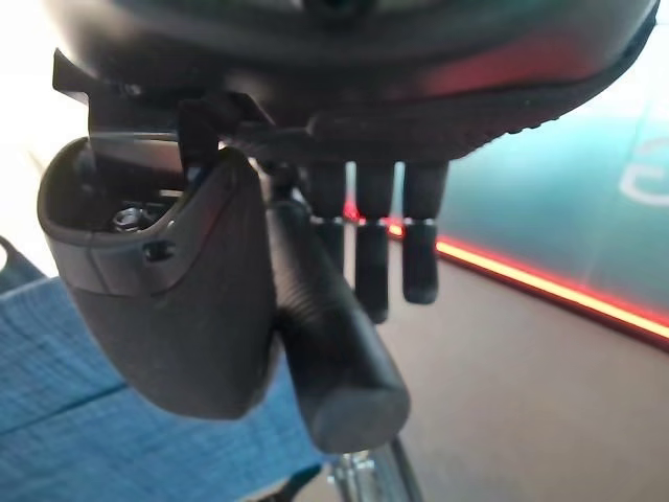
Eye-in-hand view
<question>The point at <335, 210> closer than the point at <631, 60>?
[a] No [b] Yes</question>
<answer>a</answer>
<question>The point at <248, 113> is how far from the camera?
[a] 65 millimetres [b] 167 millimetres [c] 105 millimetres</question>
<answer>a</answer>
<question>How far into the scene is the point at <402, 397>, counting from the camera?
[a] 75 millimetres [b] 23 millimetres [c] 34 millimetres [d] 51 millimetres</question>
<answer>a</answer>
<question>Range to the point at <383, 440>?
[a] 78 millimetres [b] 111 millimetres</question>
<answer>a</answer>
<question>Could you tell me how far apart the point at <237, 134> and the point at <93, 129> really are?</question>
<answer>27 millimetres</answer>
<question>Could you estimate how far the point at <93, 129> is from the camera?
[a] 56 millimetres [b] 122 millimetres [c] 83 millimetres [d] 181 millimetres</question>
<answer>a</answer>
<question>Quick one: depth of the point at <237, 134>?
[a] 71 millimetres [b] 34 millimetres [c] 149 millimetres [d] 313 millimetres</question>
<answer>a</answer>
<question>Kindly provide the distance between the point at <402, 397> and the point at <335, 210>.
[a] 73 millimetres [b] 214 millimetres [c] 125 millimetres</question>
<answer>a</answer>
